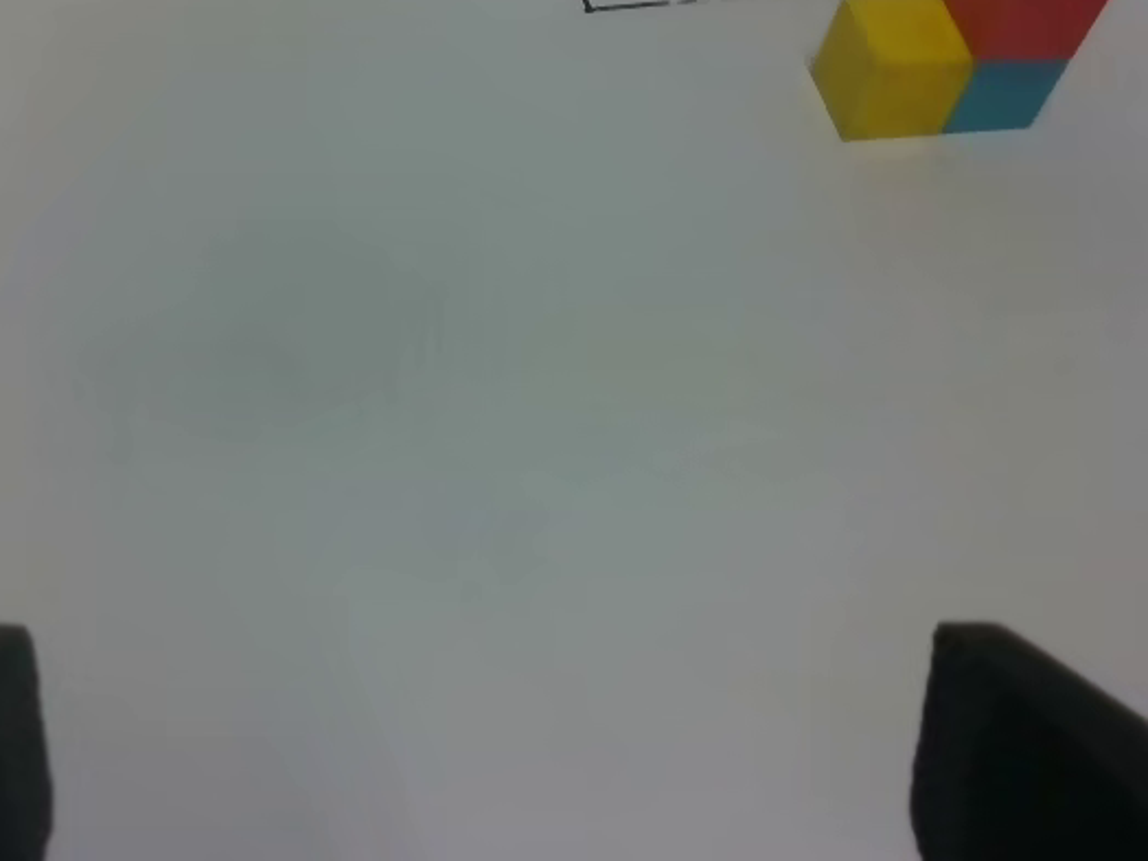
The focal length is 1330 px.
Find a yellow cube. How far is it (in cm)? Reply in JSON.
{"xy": [892, 71], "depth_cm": 48.1}
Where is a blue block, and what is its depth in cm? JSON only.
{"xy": [1004, 95], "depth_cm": 49.9}
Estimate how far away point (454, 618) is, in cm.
37.7
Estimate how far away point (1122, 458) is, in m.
0.425
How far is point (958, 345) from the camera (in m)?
0.447
